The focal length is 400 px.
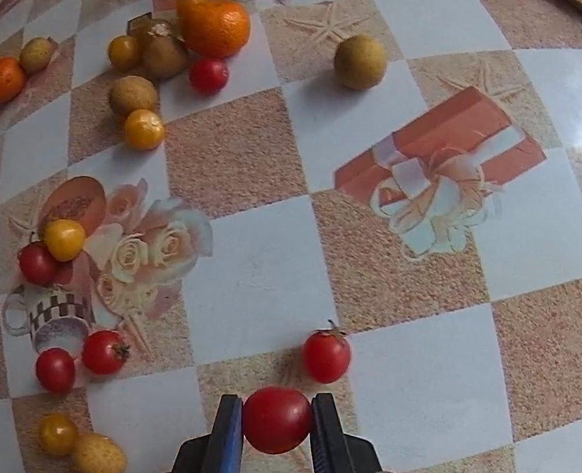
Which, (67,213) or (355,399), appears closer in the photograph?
(355,399)

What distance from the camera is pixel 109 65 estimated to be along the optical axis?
8.97 inches

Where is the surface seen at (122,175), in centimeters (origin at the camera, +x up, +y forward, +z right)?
(3.5, 20.1, -8.9)

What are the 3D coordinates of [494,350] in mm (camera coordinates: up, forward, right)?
(-44, 148, 86)

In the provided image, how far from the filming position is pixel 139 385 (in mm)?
170

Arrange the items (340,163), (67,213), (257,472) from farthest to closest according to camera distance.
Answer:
1. (67,213)
2. (340,163)
3. (257,472)

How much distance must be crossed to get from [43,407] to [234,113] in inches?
7.51

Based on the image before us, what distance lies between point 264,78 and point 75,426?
0.677 ft

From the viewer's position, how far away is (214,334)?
170mm

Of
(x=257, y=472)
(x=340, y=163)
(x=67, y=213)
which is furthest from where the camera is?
(x=67, y=213)

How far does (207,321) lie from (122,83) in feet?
0.438

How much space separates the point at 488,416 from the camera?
140mm

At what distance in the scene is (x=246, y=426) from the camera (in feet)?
0.355

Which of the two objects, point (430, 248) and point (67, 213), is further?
point (67, 213)

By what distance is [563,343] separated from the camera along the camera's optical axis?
142 mm

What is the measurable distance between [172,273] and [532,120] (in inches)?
7.65

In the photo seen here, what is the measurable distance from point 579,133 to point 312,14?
159mm

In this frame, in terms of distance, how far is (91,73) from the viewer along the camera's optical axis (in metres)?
0.230

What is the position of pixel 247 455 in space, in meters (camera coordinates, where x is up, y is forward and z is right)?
(-0.094, 0.153, -0.019)

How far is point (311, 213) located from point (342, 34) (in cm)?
10.8

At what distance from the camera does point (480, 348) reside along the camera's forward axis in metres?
0.149

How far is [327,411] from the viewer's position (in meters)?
0.100

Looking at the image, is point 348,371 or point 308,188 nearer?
point 348,371
